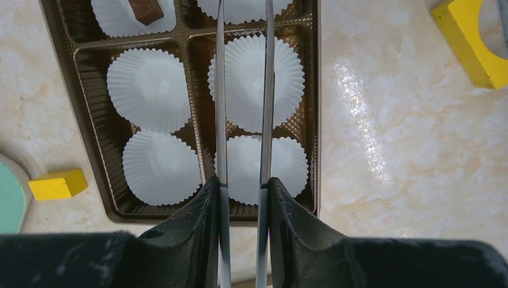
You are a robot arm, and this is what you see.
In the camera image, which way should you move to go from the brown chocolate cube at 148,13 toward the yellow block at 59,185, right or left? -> left
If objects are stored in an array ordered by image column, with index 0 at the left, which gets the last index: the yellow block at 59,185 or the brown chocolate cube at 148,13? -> the brown chocolate cube
